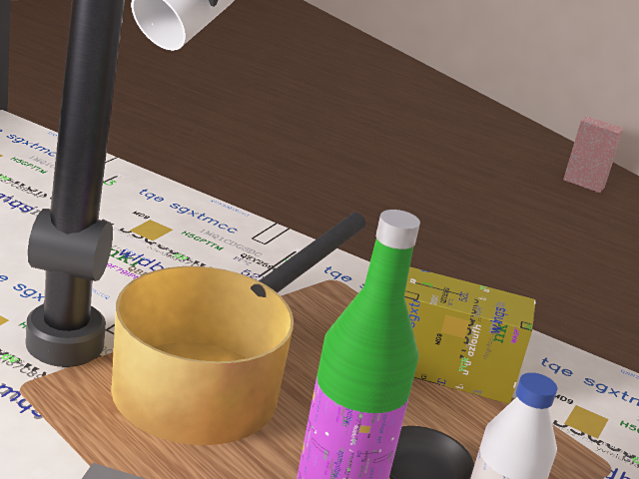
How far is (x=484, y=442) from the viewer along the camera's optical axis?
33.76 inches

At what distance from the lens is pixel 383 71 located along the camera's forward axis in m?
3.949

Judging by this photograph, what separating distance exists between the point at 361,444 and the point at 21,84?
8.819 feet

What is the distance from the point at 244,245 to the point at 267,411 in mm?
360

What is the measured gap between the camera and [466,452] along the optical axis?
1.009 meters

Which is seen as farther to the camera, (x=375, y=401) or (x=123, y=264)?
(x=123, y=264)

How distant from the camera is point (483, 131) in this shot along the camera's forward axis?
11.693ft

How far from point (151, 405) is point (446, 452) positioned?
0.939ft

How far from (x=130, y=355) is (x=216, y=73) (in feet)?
9.052

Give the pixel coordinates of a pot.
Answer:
(208, 331)

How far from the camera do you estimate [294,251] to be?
134.6cm

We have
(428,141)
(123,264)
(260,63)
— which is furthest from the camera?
(260,63)

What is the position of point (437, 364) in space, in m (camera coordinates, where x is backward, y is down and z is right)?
(-1.125, 0.133, 0.126)

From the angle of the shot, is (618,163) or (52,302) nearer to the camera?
(52,302)

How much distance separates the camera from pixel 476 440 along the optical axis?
1.061 meters

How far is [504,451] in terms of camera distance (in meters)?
0.838

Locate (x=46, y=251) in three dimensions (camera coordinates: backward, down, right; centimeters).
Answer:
(-100.4, 1.2, -25.9)

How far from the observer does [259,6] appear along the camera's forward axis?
4432 mm
